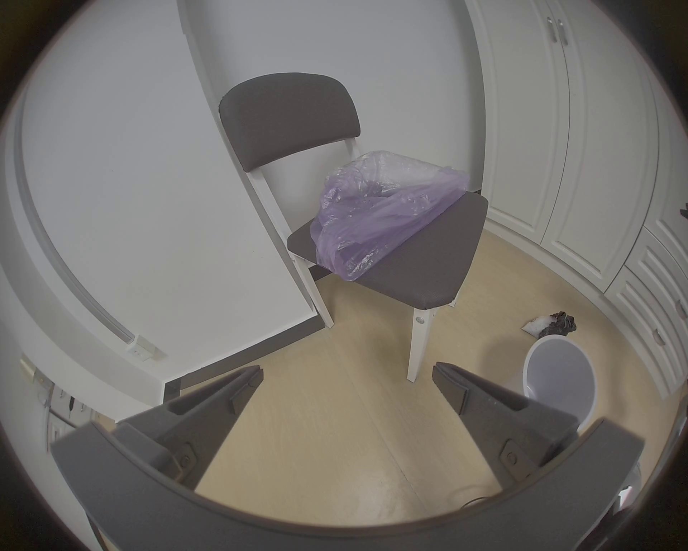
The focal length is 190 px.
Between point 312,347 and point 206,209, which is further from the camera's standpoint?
point 312,347

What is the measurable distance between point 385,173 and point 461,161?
0.931m

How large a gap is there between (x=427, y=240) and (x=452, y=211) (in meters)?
0.125

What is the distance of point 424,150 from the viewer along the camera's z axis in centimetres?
78.7

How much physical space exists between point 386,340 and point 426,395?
0.776 ft

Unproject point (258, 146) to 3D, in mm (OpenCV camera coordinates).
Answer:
(-173, -265, 311)

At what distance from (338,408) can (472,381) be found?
0.585 m

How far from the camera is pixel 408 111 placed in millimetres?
642

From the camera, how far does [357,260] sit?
26.4 cm

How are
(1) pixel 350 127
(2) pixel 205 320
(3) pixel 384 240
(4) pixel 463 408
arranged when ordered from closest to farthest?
1. (4) pixel 463 408
2. (3) pixel 384 240
3. (1) pixel 350 127
4. (2) pixel 205 320

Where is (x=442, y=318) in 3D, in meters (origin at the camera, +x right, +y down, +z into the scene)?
(0.376, 0.158, 0.643)

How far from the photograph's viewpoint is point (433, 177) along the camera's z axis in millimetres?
376

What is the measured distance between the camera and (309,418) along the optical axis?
500mm

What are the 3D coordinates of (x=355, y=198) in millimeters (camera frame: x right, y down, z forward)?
(28, -178, 400)

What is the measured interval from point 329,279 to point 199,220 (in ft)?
2.163

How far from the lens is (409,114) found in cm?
64.9

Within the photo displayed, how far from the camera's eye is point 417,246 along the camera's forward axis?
28.6 cm

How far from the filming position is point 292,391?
0.574 meters

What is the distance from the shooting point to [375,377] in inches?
21.92

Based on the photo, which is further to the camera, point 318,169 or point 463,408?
point 318,169

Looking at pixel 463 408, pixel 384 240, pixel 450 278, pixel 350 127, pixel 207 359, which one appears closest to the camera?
pixel 463 408

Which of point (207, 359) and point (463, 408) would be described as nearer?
point (463, 408)

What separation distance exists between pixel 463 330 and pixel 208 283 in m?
0.842
